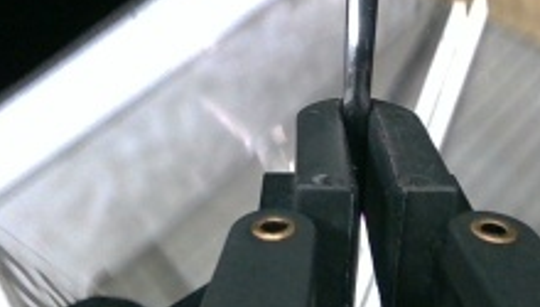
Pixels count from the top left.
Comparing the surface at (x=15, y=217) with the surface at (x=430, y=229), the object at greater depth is the surface at (x=15, y=217).
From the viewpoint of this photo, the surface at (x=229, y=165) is 0.256 metres away.
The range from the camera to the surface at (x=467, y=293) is 0.062 metres.
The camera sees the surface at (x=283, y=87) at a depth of 0.251 metres.
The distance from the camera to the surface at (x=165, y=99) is 0.208 metres.
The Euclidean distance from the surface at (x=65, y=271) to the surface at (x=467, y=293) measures 0.194 metres.
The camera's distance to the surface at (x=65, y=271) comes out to 0.223 metres.
